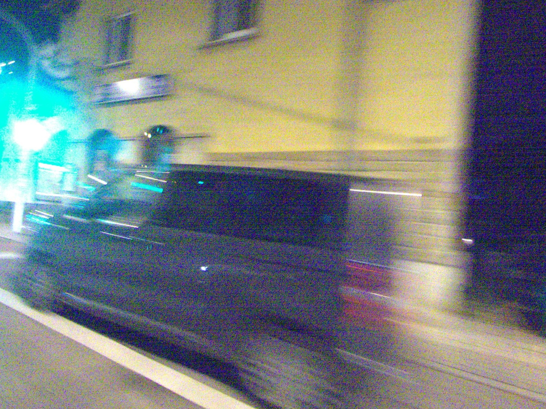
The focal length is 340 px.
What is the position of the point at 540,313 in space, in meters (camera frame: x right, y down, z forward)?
(5.64, 2.21, 7.08)

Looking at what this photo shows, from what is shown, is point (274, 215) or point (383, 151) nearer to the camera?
point (274, 215)

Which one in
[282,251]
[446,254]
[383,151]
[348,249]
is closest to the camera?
[348,249]

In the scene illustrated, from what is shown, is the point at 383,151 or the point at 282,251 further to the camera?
the point at 383,151

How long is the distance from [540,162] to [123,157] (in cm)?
4823

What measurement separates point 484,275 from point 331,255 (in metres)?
12.8

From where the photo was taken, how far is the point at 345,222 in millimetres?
2519

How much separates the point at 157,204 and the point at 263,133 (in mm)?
4302

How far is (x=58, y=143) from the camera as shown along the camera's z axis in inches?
879

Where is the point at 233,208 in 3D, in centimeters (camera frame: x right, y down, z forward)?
(-31, 3, 269)

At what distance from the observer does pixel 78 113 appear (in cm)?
1056

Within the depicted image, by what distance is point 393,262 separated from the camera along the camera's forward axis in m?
2.36

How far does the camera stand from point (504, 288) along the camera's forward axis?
990 cm

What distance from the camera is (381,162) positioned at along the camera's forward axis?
594 centimetres

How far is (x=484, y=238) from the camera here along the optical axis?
22.2m

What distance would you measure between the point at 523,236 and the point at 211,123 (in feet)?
42.8

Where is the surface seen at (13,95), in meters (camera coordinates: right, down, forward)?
(-15.75, -6.36, 20.54)

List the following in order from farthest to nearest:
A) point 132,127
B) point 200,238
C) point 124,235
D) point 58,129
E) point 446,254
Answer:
point 58,129, point 132,127, point 446,254, point 124,235, point 200,238

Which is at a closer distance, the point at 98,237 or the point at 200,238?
the point at 200,238

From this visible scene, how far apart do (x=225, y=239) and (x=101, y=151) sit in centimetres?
925

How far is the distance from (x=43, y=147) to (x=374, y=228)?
24.8m

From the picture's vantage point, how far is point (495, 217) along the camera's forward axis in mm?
22160

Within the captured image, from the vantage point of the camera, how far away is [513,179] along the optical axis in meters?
41.6
